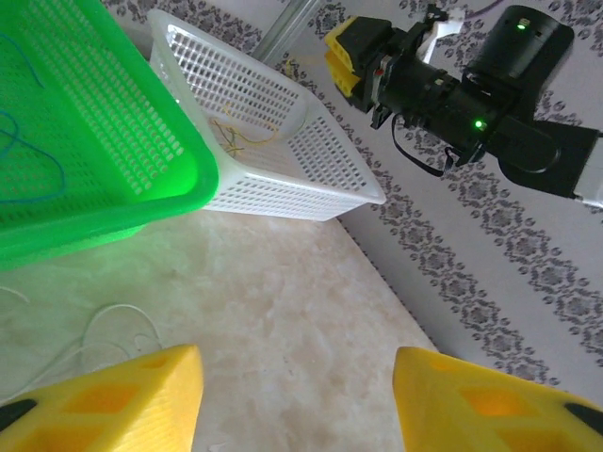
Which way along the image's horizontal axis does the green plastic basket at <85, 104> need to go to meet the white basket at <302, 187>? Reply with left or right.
right
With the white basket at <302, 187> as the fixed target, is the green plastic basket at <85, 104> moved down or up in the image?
down
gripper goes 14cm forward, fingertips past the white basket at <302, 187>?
No
